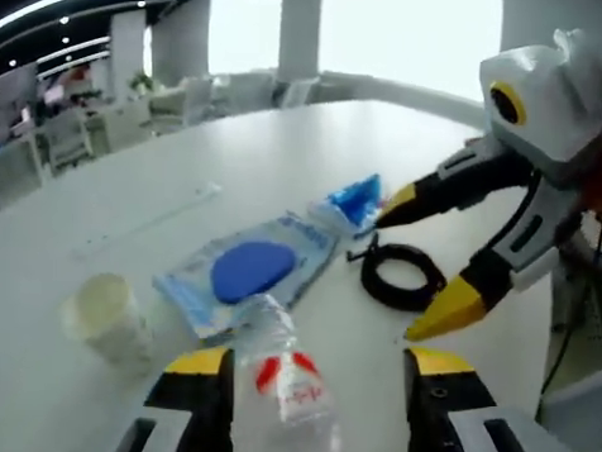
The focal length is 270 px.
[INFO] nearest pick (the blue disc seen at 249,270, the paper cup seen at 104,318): the paper cup
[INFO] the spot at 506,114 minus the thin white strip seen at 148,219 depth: -0.299 meters
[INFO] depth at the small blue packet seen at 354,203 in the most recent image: 0.412 meters
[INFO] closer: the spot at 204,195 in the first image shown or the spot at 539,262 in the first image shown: the spot at 539,262 in the first image shown
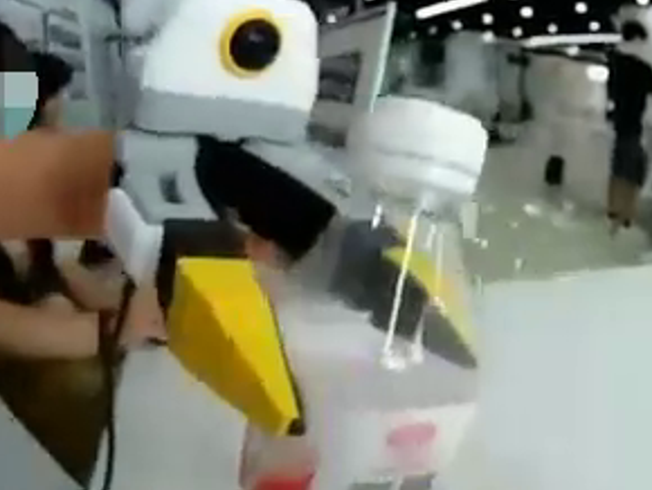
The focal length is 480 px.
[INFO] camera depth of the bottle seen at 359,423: 0.095 meters
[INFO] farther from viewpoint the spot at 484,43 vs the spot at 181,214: the spot at 484,43
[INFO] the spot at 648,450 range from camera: 0.312 meters
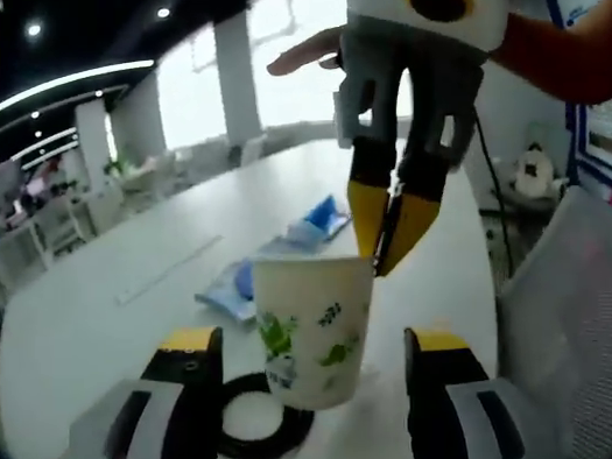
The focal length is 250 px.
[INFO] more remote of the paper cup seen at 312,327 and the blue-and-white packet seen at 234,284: the blue-and-white packet
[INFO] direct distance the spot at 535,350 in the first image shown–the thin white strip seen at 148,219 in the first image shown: 0.594 meters
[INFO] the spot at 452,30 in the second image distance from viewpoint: 4.876 meters
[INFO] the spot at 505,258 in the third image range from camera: 1.288 meters
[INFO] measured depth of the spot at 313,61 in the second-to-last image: 0.196 meters
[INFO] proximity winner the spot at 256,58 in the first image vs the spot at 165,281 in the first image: the spot at 165,281 in the first image
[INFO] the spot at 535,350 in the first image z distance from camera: 0.198 meters
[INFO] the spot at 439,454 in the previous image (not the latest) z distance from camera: 0.106 meters
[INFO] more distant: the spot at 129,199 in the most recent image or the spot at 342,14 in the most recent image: the spot at 129,199 in the most recent image
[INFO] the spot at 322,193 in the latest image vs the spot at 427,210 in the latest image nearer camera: the spot at 427,210 in the latest image
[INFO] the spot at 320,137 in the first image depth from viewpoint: 0.808 meters
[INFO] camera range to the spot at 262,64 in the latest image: 2.445 meters
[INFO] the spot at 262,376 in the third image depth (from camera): 0.233 meters
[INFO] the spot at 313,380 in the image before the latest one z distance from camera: 0.101 meters
